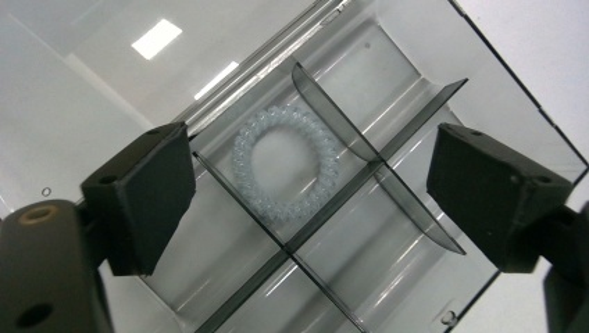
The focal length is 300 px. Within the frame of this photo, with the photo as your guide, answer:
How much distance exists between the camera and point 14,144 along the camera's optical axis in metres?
0.135

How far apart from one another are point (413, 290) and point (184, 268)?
12.1 cm

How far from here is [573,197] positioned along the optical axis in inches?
7.16

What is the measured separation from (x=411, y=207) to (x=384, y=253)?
2.9 cm

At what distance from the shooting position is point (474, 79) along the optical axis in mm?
143

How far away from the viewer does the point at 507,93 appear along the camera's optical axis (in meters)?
0.133

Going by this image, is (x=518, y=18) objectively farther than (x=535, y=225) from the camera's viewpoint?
Yes

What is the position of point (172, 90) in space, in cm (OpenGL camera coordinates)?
(-6.0, 3.7, -14.8)

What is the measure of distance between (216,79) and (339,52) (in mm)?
66

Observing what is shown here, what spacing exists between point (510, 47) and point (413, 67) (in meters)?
0.067

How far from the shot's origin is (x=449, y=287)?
0.547 feet

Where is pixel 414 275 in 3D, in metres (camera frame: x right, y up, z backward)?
(0.065, -0.059, -0.164)

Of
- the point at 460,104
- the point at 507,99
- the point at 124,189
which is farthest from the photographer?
the point at 460,104

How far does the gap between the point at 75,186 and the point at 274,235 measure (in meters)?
0.095

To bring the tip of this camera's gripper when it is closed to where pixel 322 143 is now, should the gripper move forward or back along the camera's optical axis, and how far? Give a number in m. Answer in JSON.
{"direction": "forward", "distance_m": 0.047}

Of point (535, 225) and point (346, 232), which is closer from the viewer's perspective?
point (535, 225)

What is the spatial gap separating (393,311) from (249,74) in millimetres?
142

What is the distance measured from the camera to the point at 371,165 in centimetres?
15.1

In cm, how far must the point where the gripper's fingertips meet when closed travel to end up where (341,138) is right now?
5.3

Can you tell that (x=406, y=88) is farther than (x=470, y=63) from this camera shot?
Yes

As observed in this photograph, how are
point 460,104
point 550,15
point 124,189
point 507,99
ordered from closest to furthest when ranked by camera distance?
point 124,189
point 507,99
point 460,104
point 550,15

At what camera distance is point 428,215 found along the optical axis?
16.0 cm

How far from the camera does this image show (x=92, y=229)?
0.215ft

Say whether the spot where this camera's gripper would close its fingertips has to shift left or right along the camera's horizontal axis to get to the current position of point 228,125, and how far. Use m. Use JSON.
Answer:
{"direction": "left", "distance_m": 0.037}

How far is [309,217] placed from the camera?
0.153 m

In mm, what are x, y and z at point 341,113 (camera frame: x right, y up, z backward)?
(22, 25, -142)

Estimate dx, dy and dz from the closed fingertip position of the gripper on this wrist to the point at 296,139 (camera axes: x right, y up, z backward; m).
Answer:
(-0.004, 0.009, -0.047)
